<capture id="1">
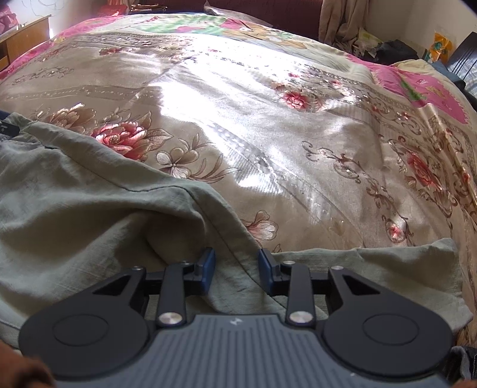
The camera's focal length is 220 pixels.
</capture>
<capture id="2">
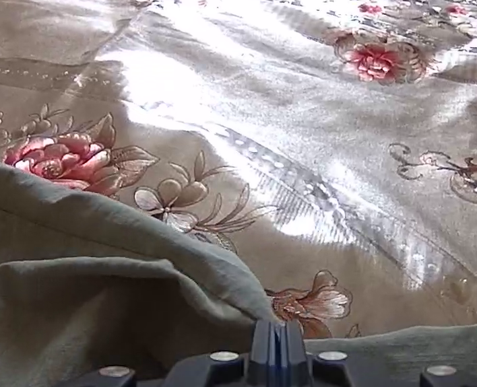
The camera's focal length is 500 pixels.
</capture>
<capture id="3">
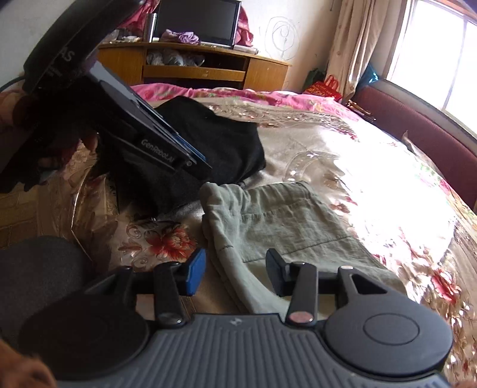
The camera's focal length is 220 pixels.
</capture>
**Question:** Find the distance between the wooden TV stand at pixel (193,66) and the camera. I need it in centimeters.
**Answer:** 111.3 cm

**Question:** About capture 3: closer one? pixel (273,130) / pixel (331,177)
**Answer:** pixel (331,177)

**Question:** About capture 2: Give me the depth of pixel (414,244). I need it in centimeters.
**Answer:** 27.4 cm

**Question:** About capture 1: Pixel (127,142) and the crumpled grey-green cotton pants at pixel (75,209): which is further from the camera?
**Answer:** pixel (127,142)

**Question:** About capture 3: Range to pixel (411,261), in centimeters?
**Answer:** 28.9 cm

